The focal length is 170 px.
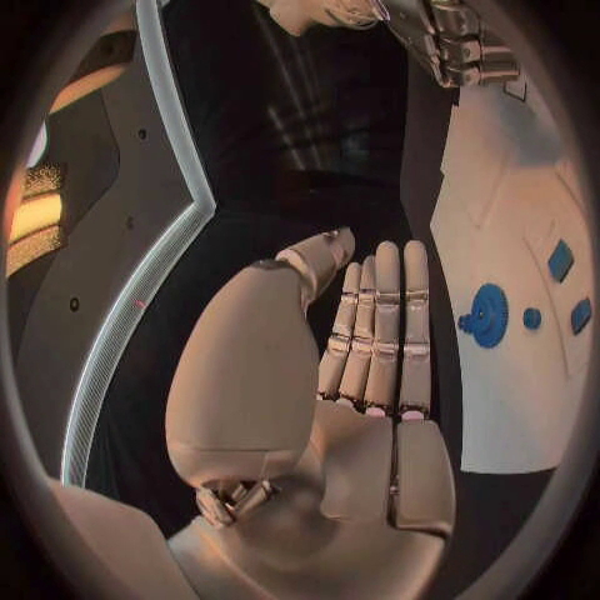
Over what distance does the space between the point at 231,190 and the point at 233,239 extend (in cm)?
55.7

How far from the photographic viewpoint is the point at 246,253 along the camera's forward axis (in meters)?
0.998

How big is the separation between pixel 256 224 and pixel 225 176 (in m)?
0.631

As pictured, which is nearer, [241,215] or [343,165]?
[343,165]

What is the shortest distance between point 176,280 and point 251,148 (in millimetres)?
965

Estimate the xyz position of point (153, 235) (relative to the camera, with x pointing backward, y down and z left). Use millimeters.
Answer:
(-1017, -419, 1192)

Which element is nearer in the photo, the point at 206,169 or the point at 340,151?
the point at 340,151

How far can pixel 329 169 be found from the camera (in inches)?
36.91

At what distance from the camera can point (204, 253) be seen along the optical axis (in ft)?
3.689

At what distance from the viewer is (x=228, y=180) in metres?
1.307

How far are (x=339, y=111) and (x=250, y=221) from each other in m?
0.818

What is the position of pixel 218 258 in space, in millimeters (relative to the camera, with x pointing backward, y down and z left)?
(-1052, -231, 562)

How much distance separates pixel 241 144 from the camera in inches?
41.10

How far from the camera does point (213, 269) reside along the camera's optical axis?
1.014 metres

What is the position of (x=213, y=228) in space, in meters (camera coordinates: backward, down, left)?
(-1.262, -0.487, 0.740)

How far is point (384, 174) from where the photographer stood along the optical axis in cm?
79.1

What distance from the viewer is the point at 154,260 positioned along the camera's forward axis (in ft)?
3.355

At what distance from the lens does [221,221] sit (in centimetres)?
127.0

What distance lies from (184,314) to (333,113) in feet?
4.200

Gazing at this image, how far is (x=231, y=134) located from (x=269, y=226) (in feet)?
2.394
